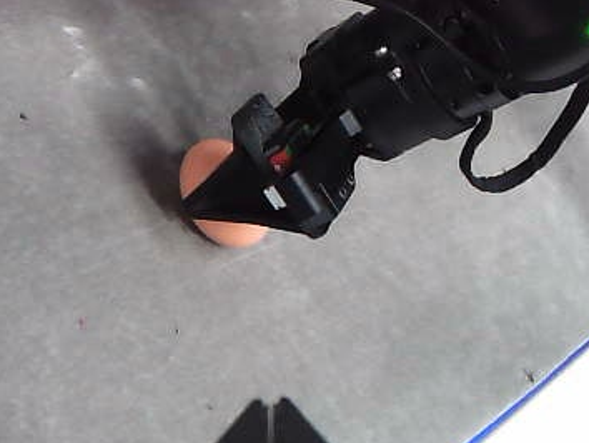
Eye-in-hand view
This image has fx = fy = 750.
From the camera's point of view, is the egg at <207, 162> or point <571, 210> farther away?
point <571, 210>
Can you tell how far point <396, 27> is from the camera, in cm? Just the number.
29.9
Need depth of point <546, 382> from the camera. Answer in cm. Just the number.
47.6
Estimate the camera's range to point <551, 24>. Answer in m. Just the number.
0.261
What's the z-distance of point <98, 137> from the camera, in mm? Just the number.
387
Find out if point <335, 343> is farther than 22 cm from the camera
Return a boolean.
True
